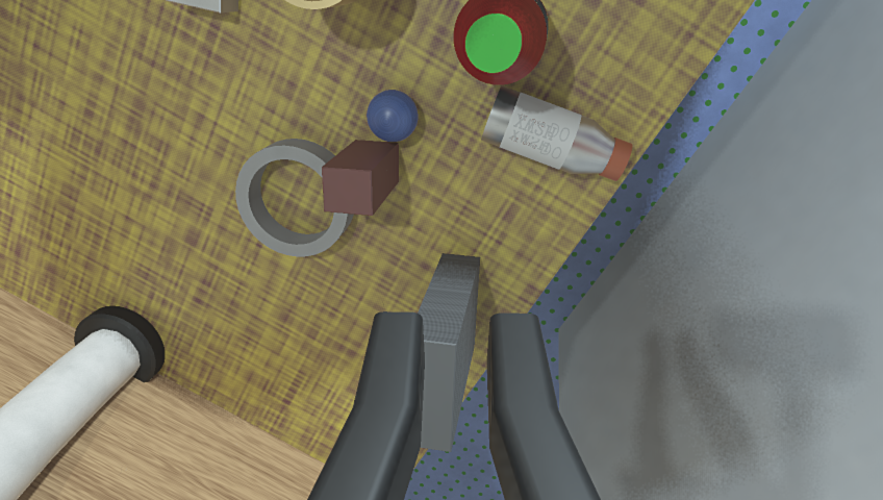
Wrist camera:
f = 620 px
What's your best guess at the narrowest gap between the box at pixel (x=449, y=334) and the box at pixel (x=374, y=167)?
2.9 inches.

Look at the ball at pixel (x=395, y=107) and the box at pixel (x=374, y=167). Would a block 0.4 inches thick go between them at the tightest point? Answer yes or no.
No.

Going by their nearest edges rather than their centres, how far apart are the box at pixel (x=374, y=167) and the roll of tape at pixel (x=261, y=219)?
0.2 inches.

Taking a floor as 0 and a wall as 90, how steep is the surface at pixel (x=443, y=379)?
0 deg.

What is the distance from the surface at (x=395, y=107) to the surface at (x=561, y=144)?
5.0 inches.

